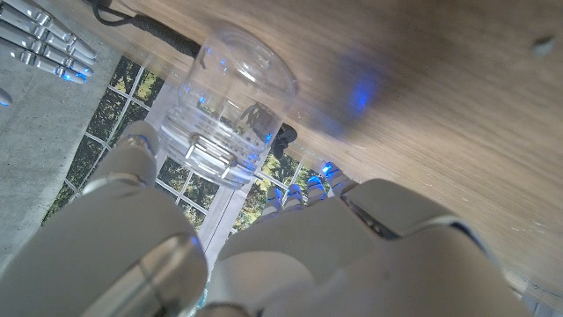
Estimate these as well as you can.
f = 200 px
How far does the camera sit from the spot at column 444, row 140? Tell me briefly. Answer: 112 millimetres from the camera.
Estimate how far the spot at column 511, row 116 lies from the spot at column 49, row 38 in the physical scene. Tell me briefly. Answer: Just about 470 millimetres.
Now find how far the spot at column 444, row 140 is from the spot at column 157, row 69. Tell me briefly. Answer: ~670 millimetres
Relative to the camera, is the spot at column 157, row 69 nearer than the spot at column 246, row 44? Yes or no? Answer: no
